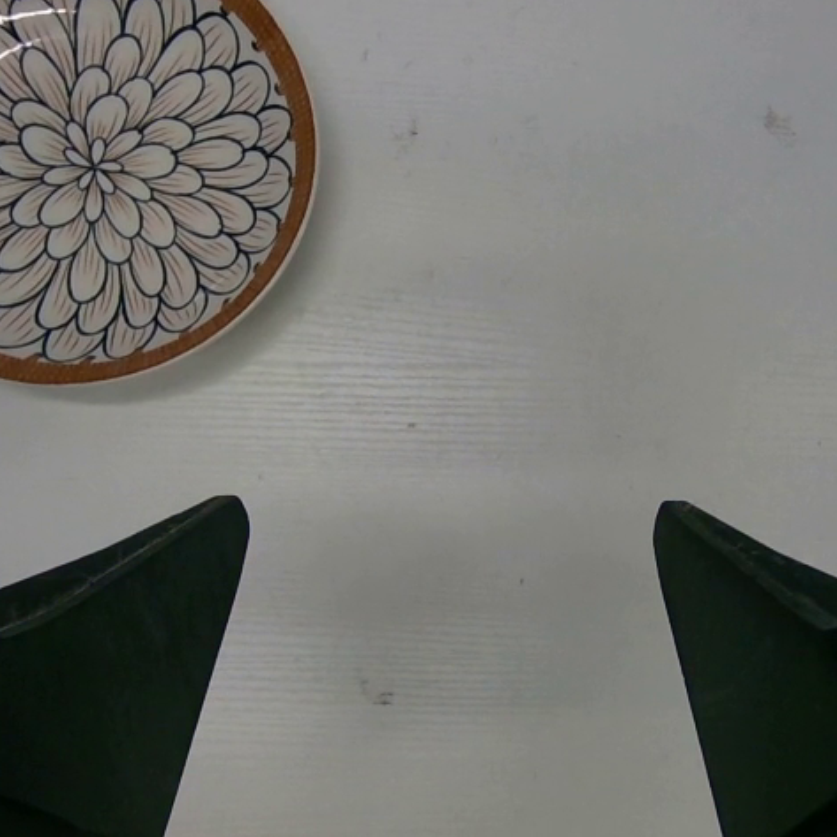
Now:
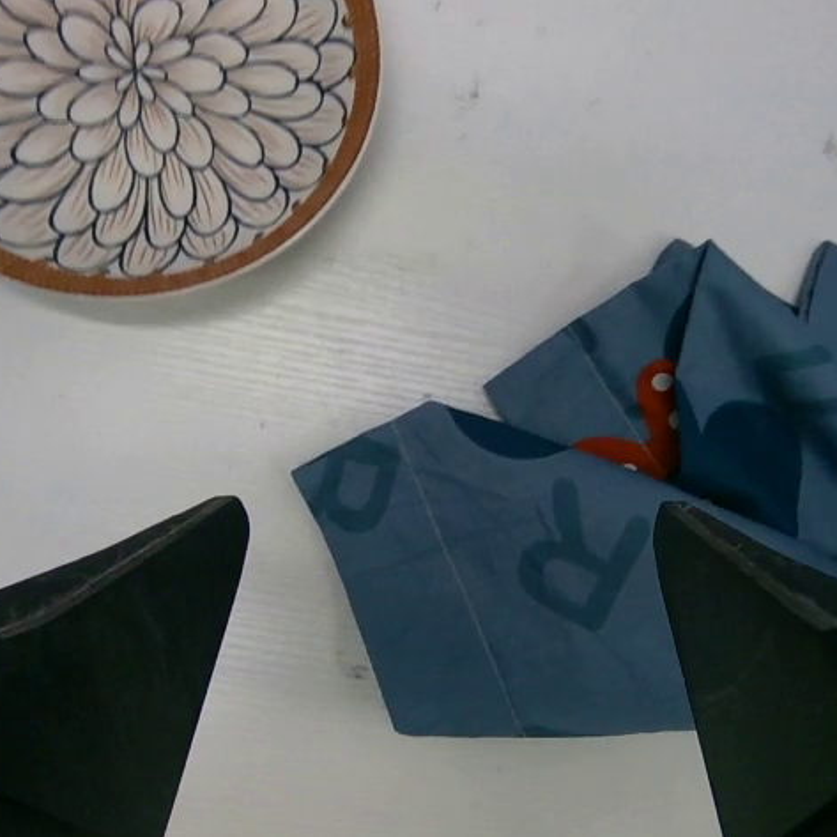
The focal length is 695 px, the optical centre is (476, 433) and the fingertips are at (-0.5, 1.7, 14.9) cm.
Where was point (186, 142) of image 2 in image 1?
[150, 225]
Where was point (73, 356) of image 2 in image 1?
[74, 440]
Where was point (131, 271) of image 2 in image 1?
[115, 353]
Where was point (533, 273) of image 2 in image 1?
[497, 292]
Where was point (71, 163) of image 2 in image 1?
[48, 263]
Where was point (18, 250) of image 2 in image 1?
[9, 351]
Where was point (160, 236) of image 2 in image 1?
[137, 316]
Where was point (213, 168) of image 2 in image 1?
[177, 245]
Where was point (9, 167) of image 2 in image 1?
out of view
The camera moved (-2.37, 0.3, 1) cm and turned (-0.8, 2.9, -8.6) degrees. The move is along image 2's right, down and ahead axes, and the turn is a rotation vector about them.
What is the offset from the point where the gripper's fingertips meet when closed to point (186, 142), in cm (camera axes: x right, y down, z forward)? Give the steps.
Match in image 1: (150, 225)
Lens distortion: small
Corrected for the turn = (150, 225) rotated by (0.8, -2.9, 8.6) degrees = (141, 159)
Disparity in x = 141 - 186 = -45 px
Pixels from centre = 141 - 476 = -335 px
Depth = (focal length * move right - pixels from centre * move ahead) / disparity = (695 * (-2.37) - (-335) * 1) / (-45) = (-1647.15 - (-335)) / (-45) = -1312.15 / (-45) = 29.2 cm
Right of the camera ~ -12.4 cm
Down from the camera ~ -12.5 cm
Offset = (right, down, depth) - fingertips = (-12.4, -12.5, 29.2) - (-0.5, 1.7, 14.9) = (-11.9, -14.2, 14.3) cm
If I closed now, would that point be between the fingertips? no
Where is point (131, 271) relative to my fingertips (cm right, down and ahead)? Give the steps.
Match in image 1: (115, 353)
Lens distortion: small
Corrected for the turn = (115, 353) rotated by (0.8, -2.9, 8.6) degrees = (86, 283)
Disparity in x = 86 - 131 = -45 px
Pixels from centre = 86 - 476 = -390 px
Depth = (focal length * move right - pixels from centre * move ahead) / disparity = (695 * (-2.37) - (-390) * 1) / (-45) = (-1647.15 - (-390)) / (-45) = -1257.15 / (-45) = 27.9 cm
Right of the camera ~ -14.0 cm
Down from the camera ~ -6.6 cm
Offset = (right, down, depth) - fingertips = (-14.0, -6.6, 27.9) - (-0.5, 1.7, 14.9) = (-13.5, -8.3, 13.0) cm
If I closed now, would that point be between the fingertips? no
